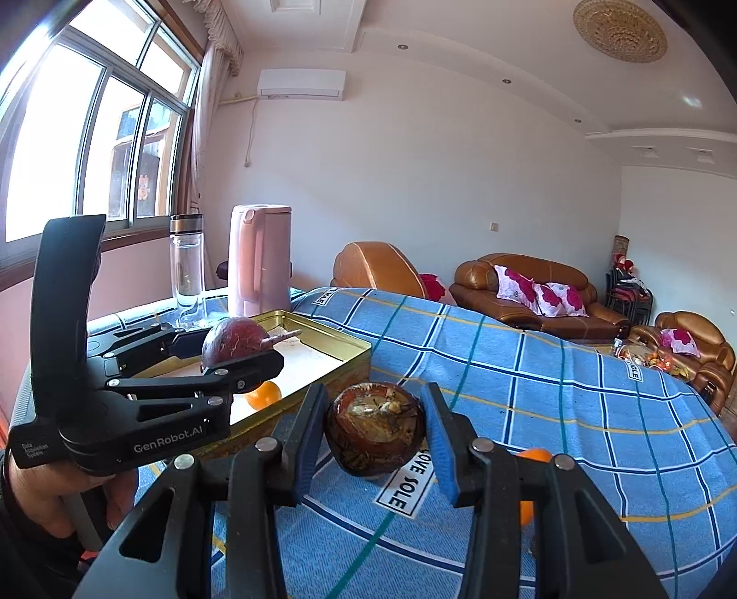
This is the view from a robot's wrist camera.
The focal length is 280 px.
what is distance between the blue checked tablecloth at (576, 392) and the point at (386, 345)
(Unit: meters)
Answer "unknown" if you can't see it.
About 0.32 metres, straight-line.
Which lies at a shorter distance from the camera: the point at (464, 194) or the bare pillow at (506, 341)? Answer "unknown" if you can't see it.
unknown
